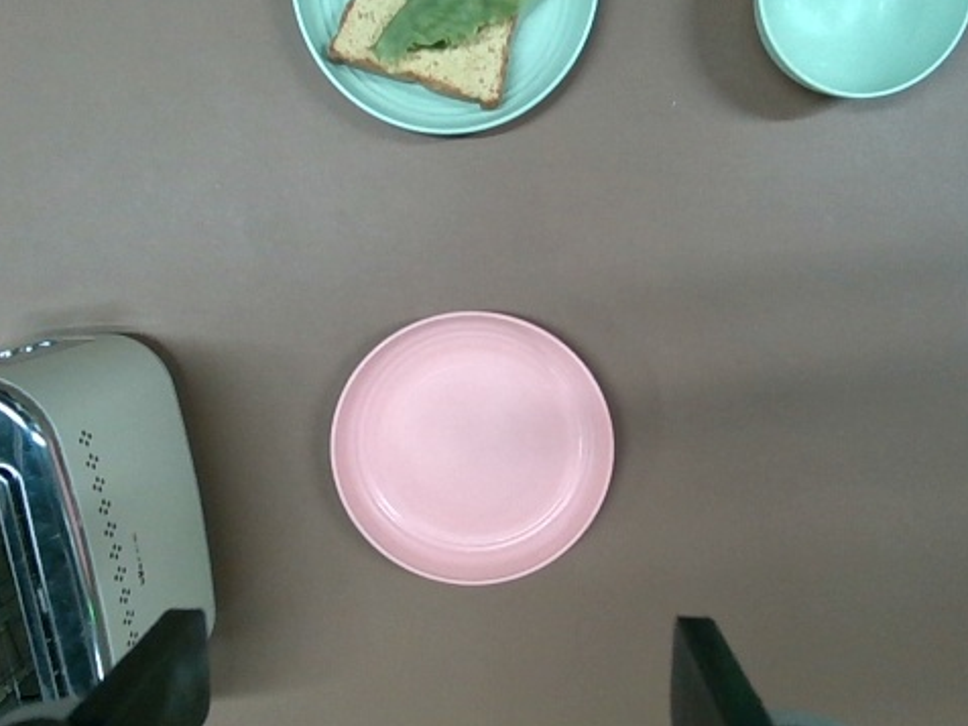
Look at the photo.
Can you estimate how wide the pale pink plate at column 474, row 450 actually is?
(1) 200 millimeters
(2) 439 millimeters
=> 1
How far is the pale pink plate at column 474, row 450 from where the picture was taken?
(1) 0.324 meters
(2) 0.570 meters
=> 2
